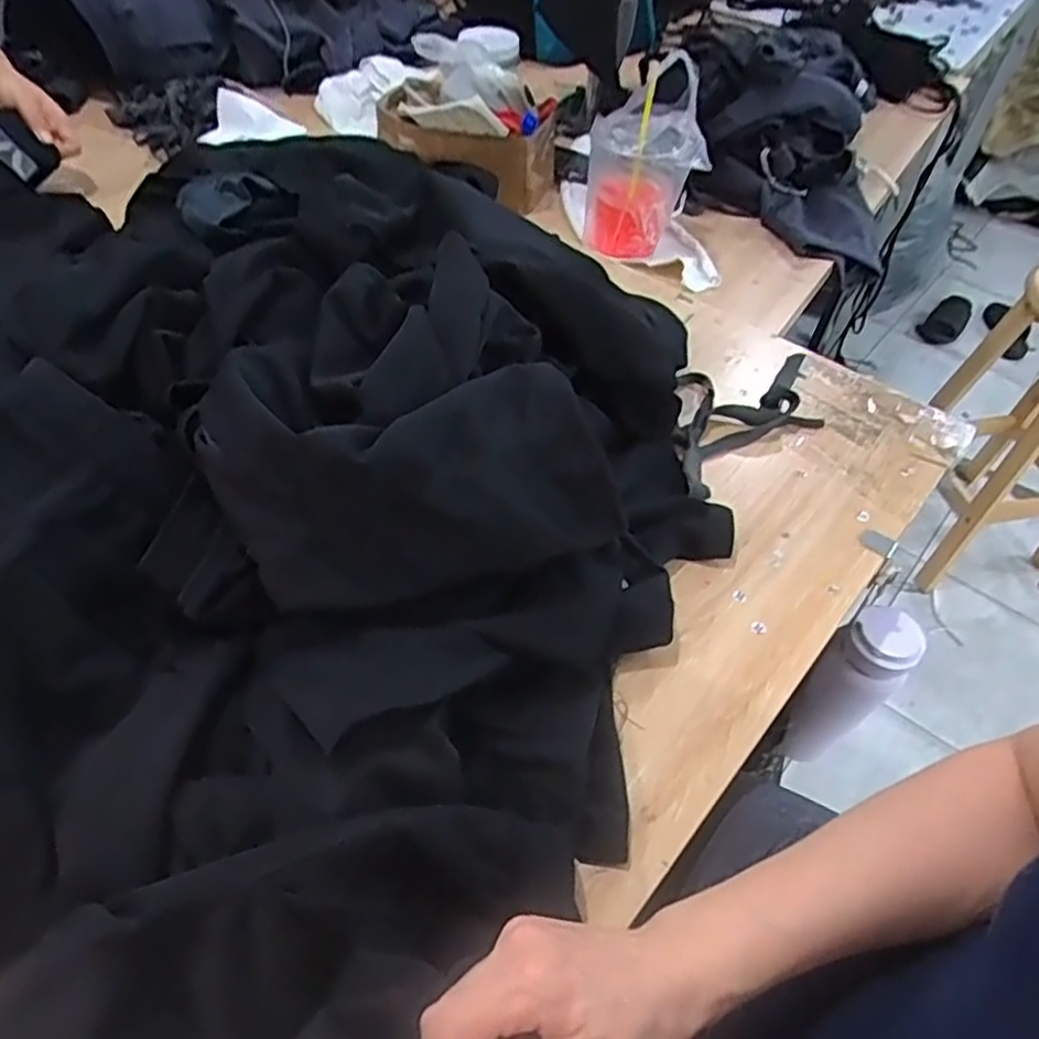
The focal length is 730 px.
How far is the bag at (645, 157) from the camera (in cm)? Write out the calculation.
Opposite edges: (653, 73), (640, 261)
Physical span ≈ 23.8 cm
Span in pixels = √((653 − 640)² + (261 − 73)²) = 188 px
Distance = focal length × physical span / span in pixels = 730 × 23.8 / 188 = 92.4 cm
